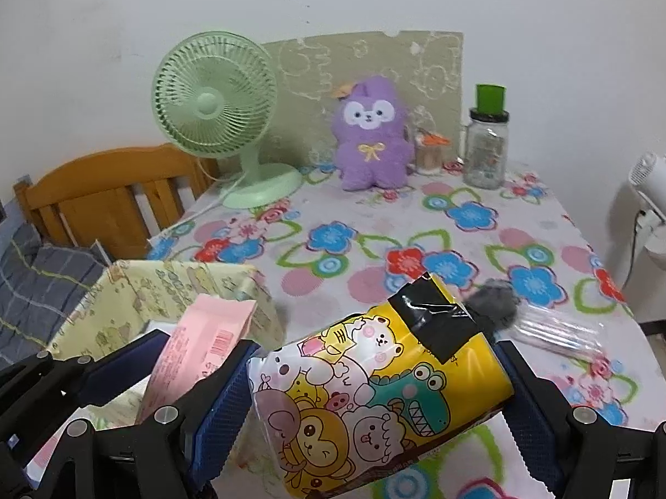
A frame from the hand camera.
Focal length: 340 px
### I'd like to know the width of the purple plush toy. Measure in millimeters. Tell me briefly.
126 millimeters or so.

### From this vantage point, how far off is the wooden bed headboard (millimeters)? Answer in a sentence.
The camera is 743 millimeters from the wooden bed headboard.

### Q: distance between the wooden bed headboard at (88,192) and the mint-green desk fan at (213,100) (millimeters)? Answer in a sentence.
The distance is about 698 millimeters.

